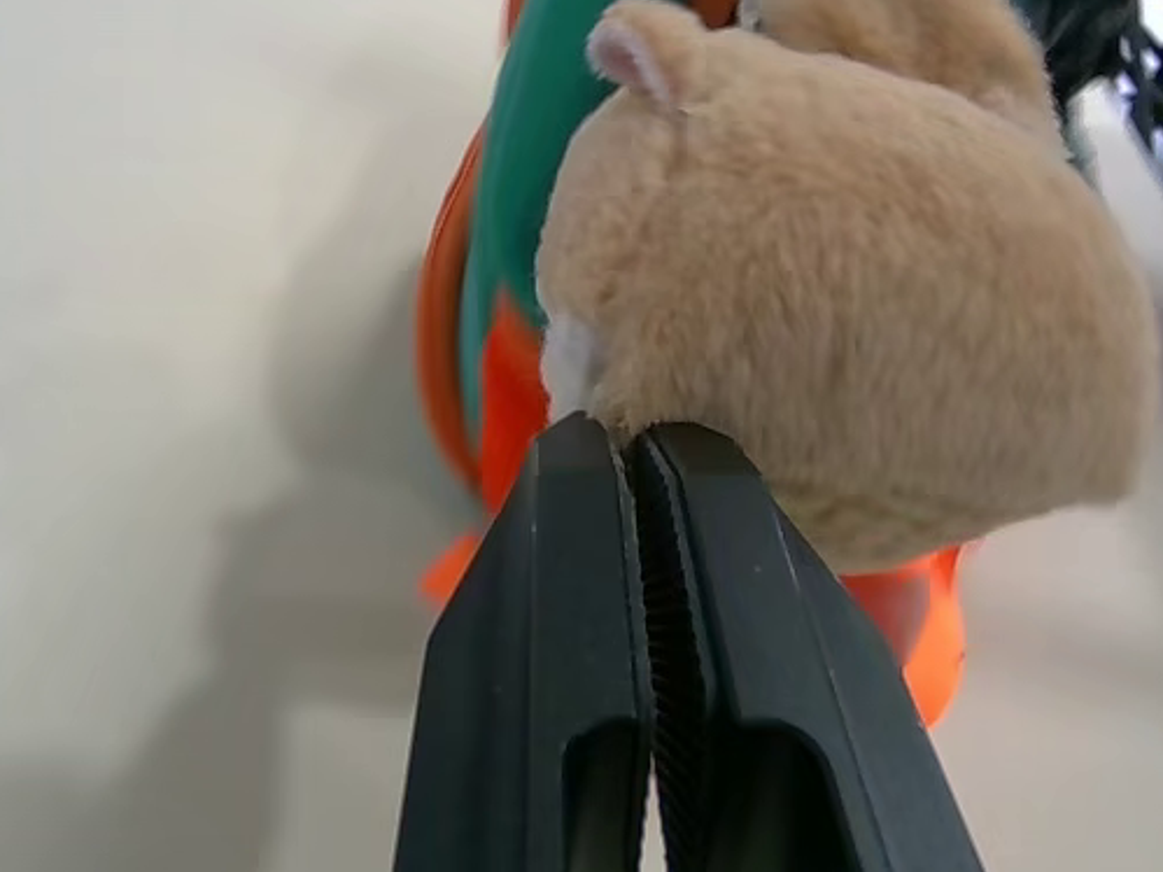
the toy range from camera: 4in
